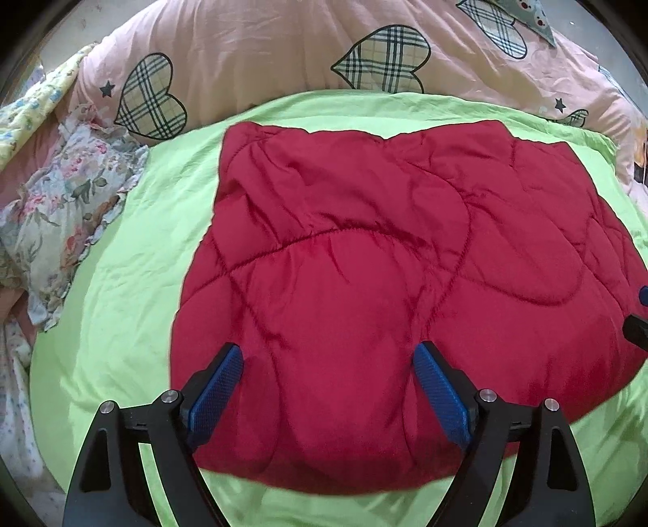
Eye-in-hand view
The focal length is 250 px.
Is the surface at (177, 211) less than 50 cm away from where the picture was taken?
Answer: Yes
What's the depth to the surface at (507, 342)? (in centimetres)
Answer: 10.5 cm
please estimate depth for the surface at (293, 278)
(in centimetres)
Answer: 14.3 cm
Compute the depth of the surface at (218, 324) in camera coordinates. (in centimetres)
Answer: 13.2 cm
